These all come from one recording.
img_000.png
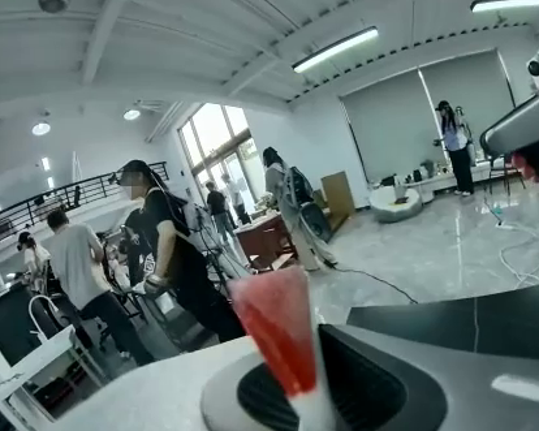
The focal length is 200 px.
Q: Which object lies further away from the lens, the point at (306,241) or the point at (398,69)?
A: The point at (398,69).
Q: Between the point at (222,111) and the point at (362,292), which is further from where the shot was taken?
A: The point at (222,111).
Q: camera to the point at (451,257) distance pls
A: Approximately 1.35 meters.
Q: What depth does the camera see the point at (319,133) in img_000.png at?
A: Approximately 4.17 meters.
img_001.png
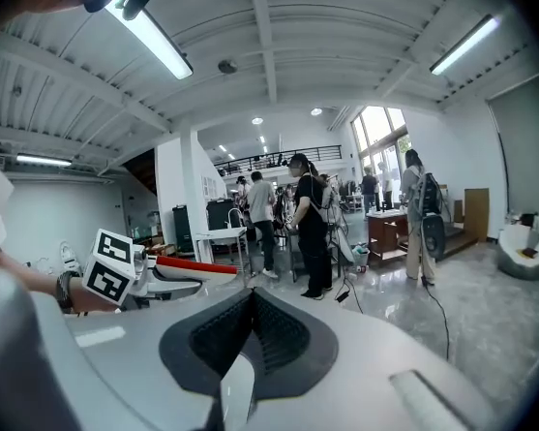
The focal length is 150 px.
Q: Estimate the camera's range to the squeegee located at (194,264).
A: Approximately 0.24 meters.
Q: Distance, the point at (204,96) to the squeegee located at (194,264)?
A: Approximately 2.61 meters.
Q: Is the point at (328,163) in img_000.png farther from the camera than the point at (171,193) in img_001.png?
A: Yes.
